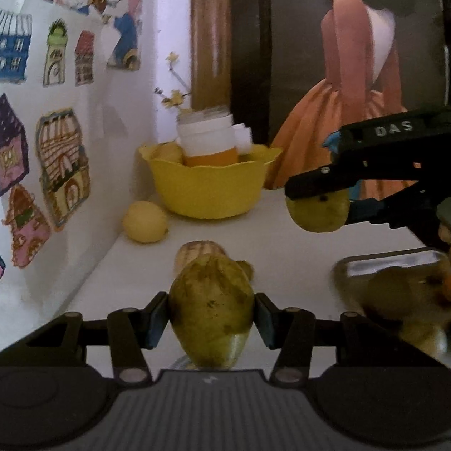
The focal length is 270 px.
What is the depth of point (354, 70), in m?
0.543
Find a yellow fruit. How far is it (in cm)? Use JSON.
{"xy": [146, 219], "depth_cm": 32.0}
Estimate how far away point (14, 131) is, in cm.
14.2
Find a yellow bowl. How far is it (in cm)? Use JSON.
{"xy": [199, 191], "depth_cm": 34.8}
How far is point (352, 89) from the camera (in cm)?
57.1
